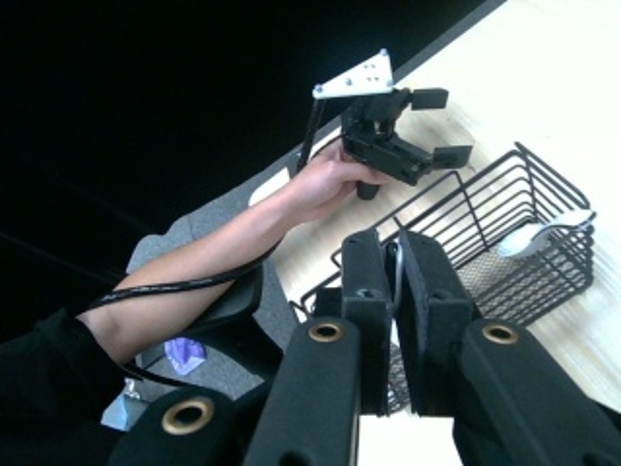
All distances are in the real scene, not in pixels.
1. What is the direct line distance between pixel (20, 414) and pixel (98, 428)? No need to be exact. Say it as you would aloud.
Three inches
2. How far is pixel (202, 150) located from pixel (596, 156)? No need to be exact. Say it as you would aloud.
Forty inches
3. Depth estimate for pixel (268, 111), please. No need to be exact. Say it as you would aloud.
Forty-five inches
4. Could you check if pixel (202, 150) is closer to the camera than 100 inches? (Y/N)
Y
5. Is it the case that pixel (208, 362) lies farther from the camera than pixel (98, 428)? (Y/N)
Y
